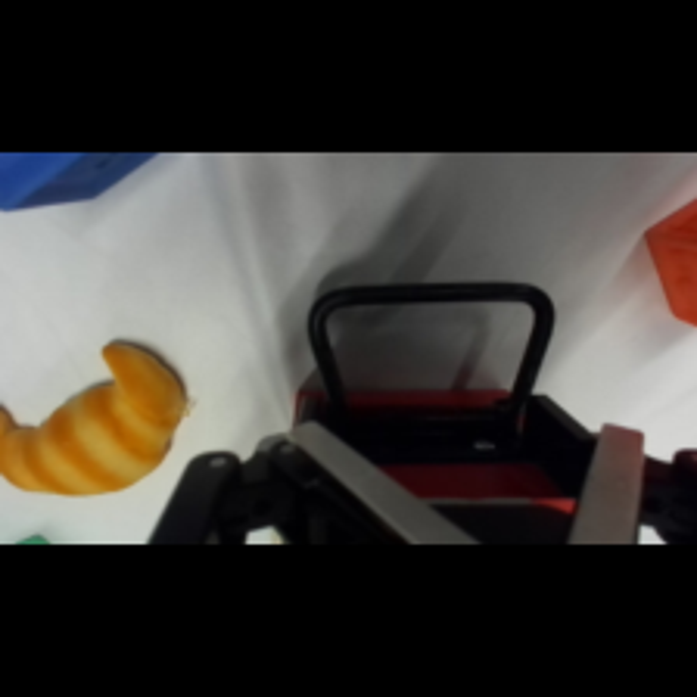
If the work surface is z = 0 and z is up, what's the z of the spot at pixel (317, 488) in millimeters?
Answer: 110
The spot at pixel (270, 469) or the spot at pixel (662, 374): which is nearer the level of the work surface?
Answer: spot at pixel (662, 374)
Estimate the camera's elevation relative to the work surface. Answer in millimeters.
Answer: 183
